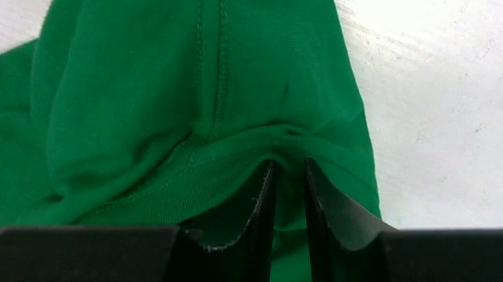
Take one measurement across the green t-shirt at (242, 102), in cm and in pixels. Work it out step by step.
Actual size ≈ 14.4 cm
Edges: (42, 28), (371, 150)
Size in pixels = √((371 − 42)² + (150 − 28)²) = 351 px
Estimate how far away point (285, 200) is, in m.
0.153
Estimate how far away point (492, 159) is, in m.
0.213
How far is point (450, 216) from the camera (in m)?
0.223
